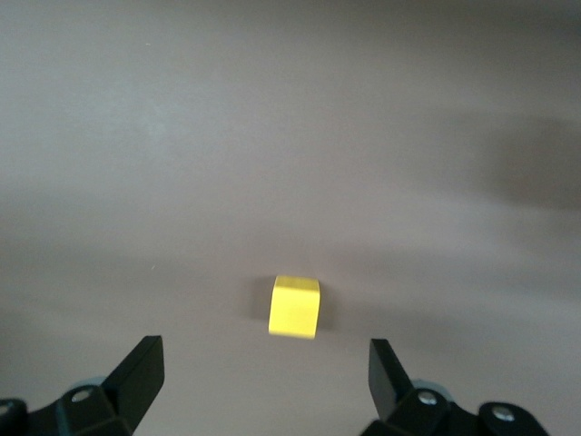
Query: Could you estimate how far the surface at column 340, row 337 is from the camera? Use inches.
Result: Looks like 16.5 in.
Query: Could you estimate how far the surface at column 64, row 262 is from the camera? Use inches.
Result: Looks like 16.6 in.
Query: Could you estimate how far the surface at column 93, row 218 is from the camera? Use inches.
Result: Looks like 16.3 in.
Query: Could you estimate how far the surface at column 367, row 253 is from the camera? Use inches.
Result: Looks like 16.1 in.
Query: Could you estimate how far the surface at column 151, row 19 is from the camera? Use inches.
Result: Looks like 15.3 in.
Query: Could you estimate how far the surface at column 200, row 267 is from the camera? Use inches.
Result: Looks like 16.4 in.
